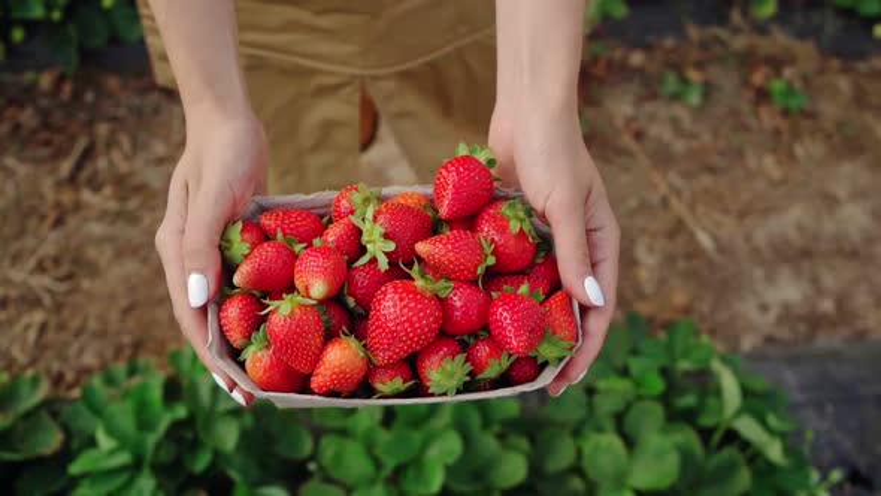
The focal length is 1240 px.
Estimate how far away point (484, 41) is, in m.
0.881
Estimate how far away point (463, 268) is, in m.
0.677
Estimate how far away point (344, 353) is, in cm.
65.5
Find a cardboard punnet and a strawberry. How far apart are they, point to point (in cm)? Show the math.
Cardboard punnet: at (342, 402), depth ≈ 65.5 cm
Strawberry: at (405, 317), depth ≈ 65.1 cm
Difference across the image ≈ 5.6 cm
Depth difference = 65.5 − 65.1 = 0.4 cm
Straight-line distance = √(difference across the image² + depth difference²) = √(5.6² + 0.4²) = 5.6 cm
